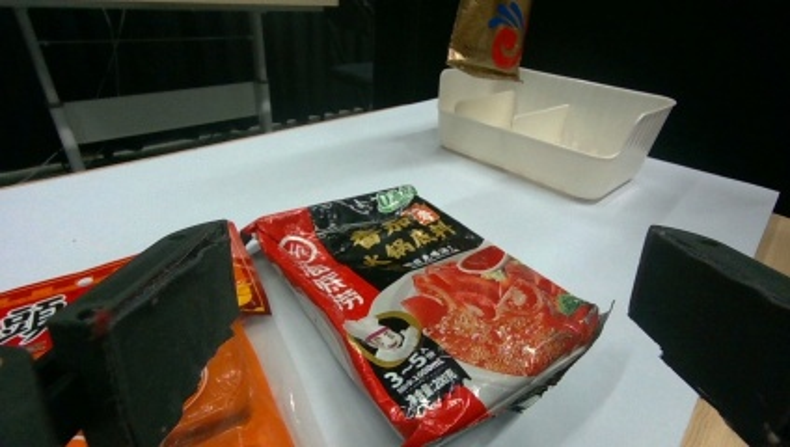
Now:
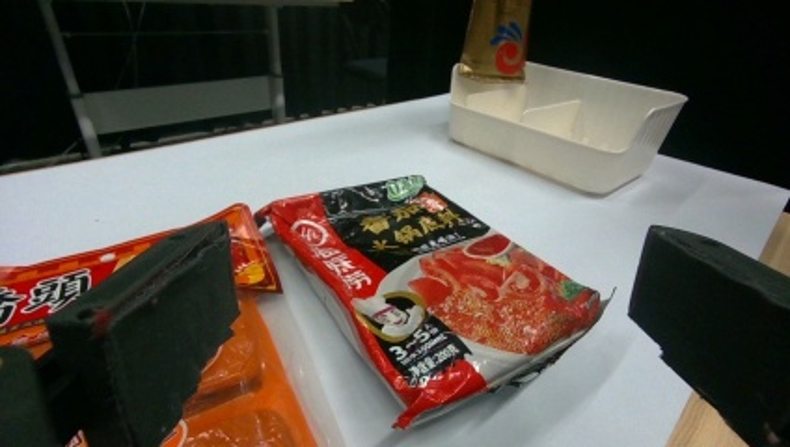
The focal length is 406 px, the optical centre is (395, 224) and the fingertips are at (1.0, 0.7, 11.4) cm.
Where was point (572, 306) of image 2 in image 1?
[571, 322]
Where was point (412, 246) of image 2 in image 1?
[405, 261]
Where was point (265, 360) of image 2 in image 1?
[253, 389]
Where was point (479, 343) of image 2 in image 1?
[478, 367]
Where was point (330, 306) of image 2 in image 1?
[321, 328]
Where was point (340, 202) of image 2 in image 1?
[328, 216]
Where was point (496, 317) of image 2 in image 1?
[494, 337]
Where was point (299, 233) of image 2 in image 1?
[287, 250]
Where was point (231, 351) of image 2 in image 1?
[217, 382]
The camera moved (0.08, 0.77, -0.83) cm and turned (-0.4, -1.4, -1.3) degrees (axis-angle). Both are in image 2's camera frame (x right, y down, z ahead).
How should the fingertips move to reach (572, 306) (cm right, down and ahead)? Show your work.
In image 1: (571, 322)
Lens distortion: small
With the camera's turn undone = (571, 322) rotated by (0.4, 1.4, 1.3) degrees = (580, 324)
Parallax in y = 324 − 306 = 18 px
Pixels from centre = 324 − 224 = 100 px
Depth = (focal length × move down − pixels from centre × move ahead) ÷ parallax = (406 × 0.77 − 100 × (-0.83)) ÷ 18 = (312.62 − (-83)) ÷ 18 = 395.62 ÷ 18 = 22.0 cm
Right of the camera = (x − centre x) × depth ÷ focal length = (572 − 395) × 22.0 ÷ 406 = 9.6 cm
Down from the camera = (y − centre y) × depth ÷ focal length = (306 − 224) × 22.0 ÷ 406 = 4.4 cm
From the fingertips = (right, down, depth) − fingertips = (9.6, 4.4, 22.0) − (1.0, 0.7, 11.4) = (8.6, 3.7, 10.6) cm
Is that point where the fingertips would close? no
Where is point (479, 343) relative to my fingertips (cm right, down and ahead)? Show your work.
In image 1: (478, 367)
Lens distortion: small
With the camera's turn undone = (478, 367) rotated by (0.4, 1.4, 1.3) degrees = (485, 367)
Parallax in y = 367 − 343 = 24 px
Pixels from centre = 367 − 224 = 143 px
Depth = (focal length × move down − pixels from centre × move ahead) ÷ parallax = (406 × 0.77 − 143 × (-0.83)) ÷ 24 = (312.62 − (-118.69)) ÷ 24 = 431.31 ÷ 24 = 18.0 cm
Right of the camera = (x − centre x) × depth ÷ focal length = (479 − 395) × 18.0 ÷ 406 = 3.7 cm
Down from the camera = (y − centre y) × depth ÷ focal length = (343 − 224) × 18.0 ÷ 406 = 5.3 cm
From the fingertips = (right, down, depth) − fingertips = (3.7, 5.3, 18.0) − (1.0, 0.7, 11.4) = (2.7, 4.6, 6.6) cm
Is that point where the fingertips would close? no
